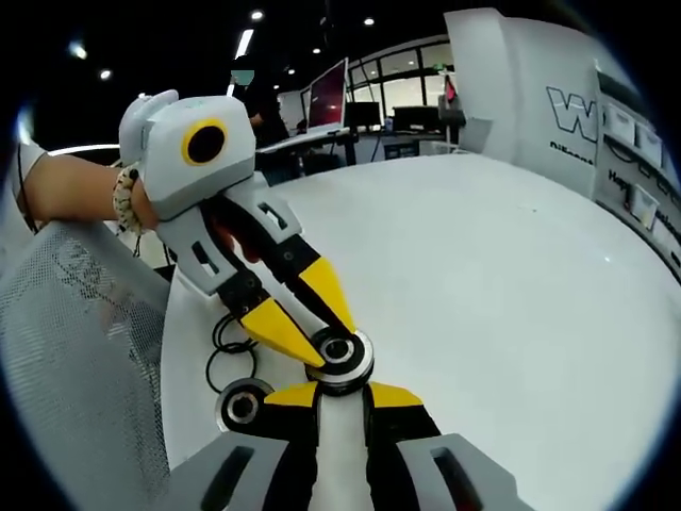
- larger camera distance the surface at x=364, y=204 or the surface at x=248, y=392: the surface at x=364, y=204
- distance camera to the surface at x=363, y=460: 8.7 centimetres
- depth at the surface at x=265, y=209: 14.0 centimetres
